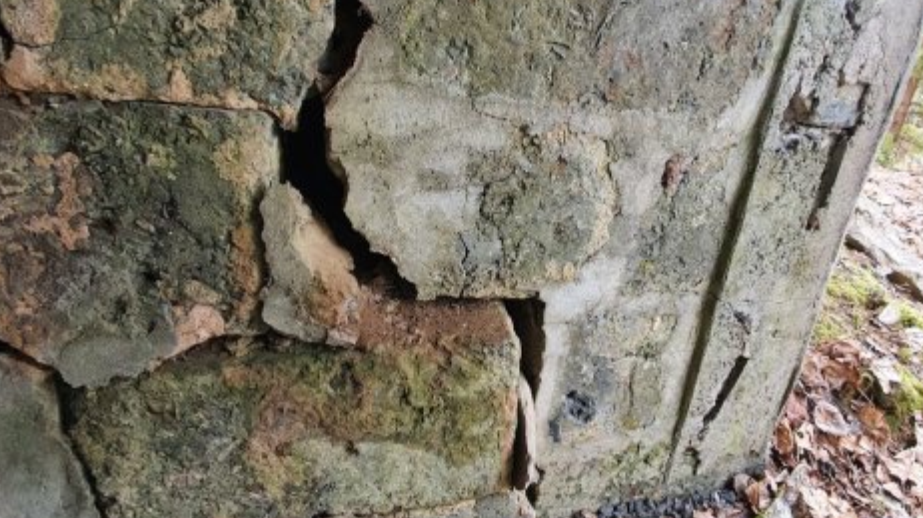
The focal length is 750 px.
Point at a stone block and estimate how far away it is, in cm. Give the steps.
Pixel: (308, 429)
Endpoints: (92, 469), (516, 389)
Apparent size = √((516 − 92)² + (469 − 389)²) = 431 px
Real size ≈ 53.2 cm
Distance = focal length × real size ÷ apparent size = 750 × 53.2 ÷ 431 = 92.6 cm
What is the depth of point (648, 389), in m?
1.136
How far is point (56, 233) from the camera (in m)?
0.764
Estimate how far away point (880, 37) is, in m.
0.999
